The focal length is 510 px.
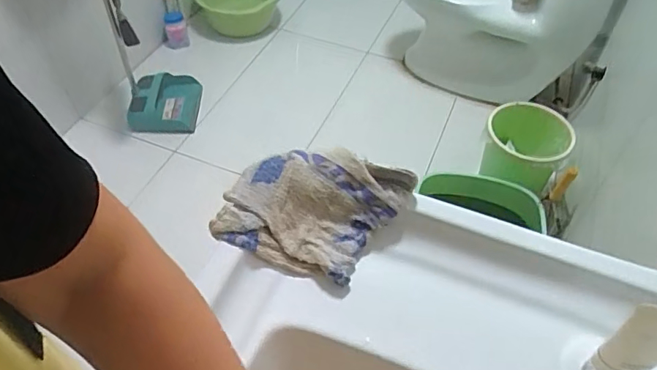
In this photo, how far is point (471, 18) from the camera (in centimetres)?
169.4

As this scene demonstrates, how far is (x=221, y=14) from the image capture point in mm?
2091

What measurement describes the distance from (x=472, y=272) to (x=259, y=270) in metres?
0.201

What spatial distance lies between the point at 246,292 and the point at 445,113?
5.577 ft

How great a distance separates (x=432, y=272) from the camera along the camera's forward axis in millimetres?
488

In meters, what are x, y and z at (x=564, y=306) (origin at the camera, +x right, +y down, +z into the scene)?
(0.210, 0.108, 0.460)

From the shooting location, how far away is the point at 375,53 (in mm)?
2148

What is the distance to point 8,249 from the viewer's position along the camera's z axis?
0.314m

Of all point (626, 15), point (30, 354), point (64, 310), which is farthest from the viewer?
point (626, 15)

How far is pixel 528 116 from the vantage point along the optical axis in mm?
1504

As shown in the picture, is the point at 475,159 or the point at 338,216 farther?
the point at 475,159

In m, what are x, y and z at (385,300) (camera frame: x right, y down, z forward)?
(0.052, 0.106, 0.473)

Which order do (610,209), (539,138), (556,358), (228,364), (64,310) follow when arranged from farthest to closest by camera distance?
(539,138) > (610,209) > (556,358) > (228,364) > (64,310)

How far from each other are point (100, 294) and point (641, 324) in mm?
360

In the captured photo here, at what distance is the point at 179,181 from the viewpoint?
1766 mm

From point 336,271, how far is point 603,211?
3.202 feet

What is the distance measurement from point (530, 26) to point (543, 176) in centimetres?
49.3

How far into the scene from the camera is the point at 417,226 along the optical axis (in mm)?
501

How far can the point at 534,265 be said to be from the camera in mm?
480

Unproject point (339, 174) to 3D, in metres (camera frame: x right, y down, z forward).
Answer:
(0.011, -0.011, 0.509)

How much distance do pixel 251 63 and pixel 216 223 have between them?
1.865 m

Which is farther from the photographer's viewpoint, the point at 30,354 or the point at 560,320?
the point at 30,354

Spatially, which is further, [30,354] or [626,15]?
[626,15]
